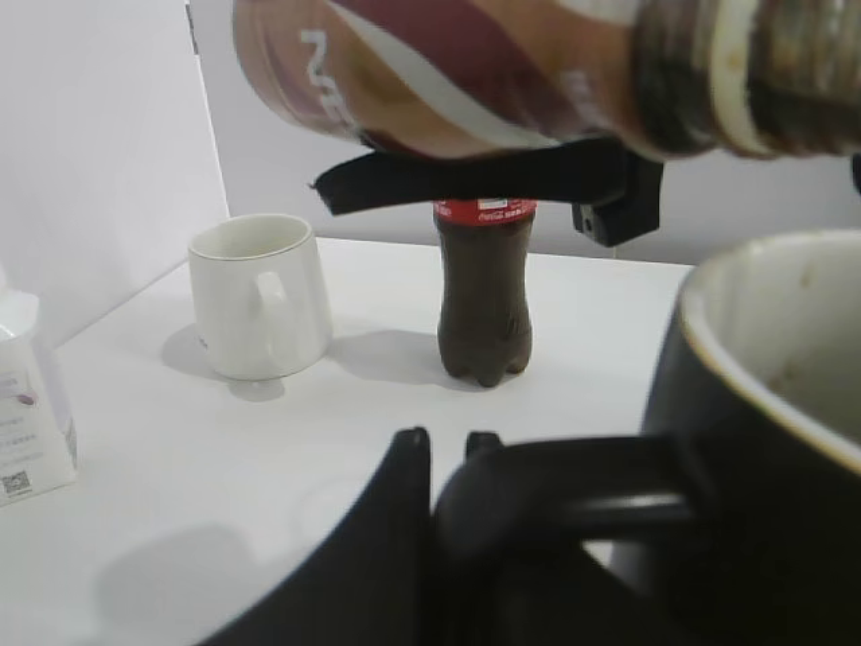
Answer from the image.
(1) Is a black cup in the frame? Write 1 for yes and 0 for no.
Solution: 1
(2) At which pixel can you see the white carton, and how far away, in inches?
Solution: column 27, row 419, 13 inches
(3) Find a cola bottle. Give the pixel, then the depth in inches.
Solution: column 483, row 288, 16 inches
